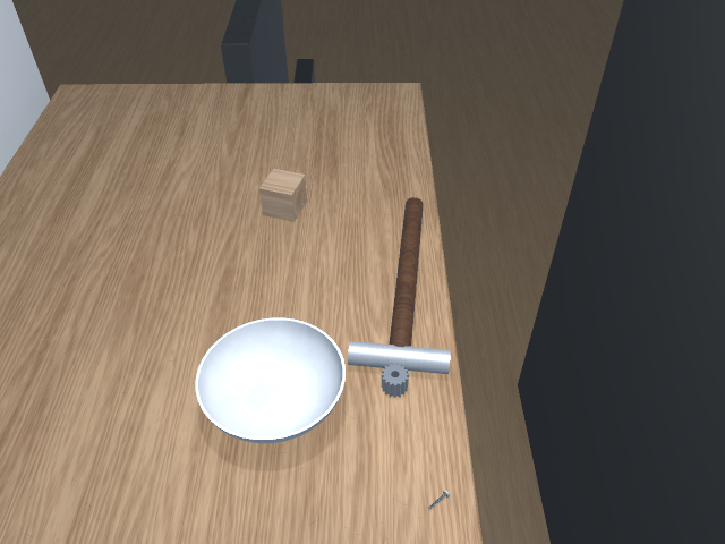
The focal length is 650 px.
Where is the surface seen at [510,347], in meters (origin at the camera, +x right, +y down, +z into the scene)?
(0.443, 0.226, 1.946)

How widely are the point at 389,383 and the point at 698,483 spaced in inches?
18.61

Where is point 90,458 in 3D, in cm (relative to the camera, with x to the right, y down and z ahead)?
(-27.0, 18.5, 64.4)

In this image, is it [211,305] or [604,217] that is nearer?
[211,305]

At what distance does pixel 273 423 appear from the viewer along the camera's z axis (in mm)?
667

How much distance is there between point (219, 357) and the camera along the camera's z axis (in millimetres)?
698

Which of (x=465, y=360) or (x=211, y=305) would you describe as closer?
(x=211, y=305)

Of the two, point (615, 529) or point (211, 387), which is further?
point (615, 529)

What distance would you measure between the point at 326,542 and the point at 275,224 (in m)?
0.447

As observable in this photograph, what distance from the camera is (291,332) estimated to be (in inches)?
28.44

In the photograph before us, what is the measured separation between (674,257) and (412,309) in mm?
415

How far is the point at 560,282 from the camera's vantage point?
1443mm

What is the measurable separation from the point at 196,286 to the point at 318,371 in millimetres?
213

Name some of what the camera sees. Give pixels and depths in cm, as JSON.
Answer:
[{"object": "bowl", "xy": [271, 380], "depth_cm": 70.5}, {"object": "block", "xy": [283, 194], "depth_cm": 87.0}, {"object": "gear", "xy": [394, 380], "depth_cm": 68.2}, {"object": "hammer", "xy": [403, 312], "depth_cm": 74.6}]

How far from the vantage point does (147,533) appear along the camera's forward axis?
23.23 inches

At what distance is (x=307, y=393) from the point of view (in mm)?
692

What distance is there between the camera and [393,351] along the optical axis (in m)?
0.704

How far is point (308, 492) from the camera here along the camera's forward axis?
61.7cm
